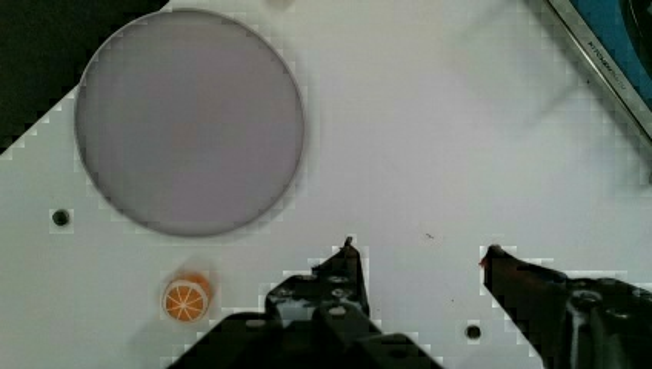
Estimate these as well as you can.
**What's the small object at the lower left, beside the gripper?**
Something with an orange-slice pattern

**Quick one: depth of the lilac plate at (x=188, y=119)? Answer in a sentence.**
Along the camera's viewing axis, the lilac plate at (x=188, y=119) is 53.2 cm out.

**Can you tell how far pixel (x=249, y=146) is from the camera? Tell me briefly.**
Looking through the camera, pixel (x=249, y=146) is about 53.5 cm away.

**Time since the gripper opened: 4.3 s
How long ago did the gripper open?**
The gripper opened 4.3 s ago.

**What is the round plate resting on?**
A white surface

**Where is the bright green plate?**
The plate is greyish purple, not green; it's at the upper left

